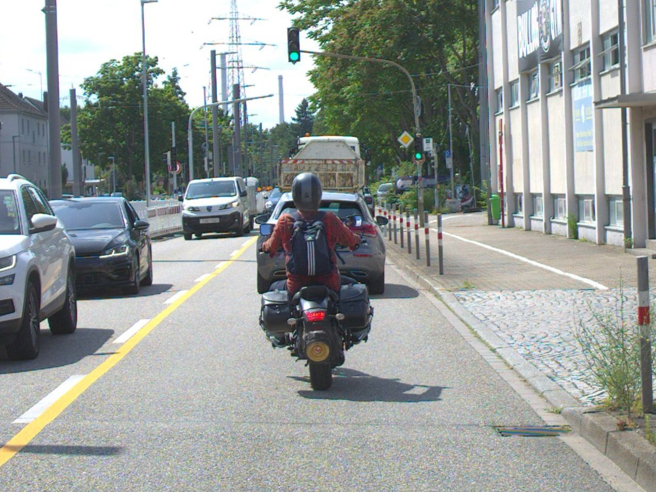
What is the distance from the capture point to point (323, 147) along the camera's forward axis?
2495 inches

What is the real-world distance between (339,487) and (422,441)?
192cm

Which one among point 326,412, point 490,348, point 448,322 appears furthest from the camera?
point 448,322

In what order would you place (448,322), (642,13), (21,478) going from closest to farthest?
(21,478), (448,322), (642,13)

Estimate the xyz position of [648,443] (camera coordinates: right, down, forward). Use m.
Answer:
(1.80, 1.10, 10.49)

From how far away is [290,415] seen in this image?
12.7 meters

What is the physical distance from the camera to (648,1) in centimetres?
3336

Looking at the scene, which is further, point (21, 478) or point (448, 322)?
point (448, 322)

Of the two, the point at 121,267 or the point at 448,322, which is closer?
the point at 448,322

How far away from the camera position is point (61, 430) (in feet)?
38.4

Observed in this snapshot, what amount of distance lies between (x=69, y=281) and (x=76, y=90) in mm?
26612

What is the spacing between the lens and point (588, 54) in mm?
41925

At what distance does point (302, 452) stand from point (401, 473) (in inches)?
39.1

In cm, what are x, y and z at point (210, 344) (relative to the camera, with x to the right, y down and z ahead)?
(-113, 94, 1787)

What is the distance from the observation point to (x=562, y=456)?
1094 cm

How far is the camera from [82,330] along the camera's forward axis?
64.7 feet

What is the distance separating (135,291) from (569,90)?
835 inches

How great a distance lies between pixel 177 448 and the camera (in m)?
11.0

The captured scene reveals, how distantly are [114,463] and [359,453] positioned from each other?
1445 millimetres

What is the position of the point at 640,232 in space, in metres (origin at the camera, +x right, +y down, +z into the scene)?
(6.03, -0.27, 35.97)

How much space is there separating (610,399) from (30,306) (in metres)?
5.65

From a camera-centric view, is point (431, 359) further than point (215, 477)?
Yes

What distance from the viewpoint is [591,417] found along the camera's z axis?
11.8 metres
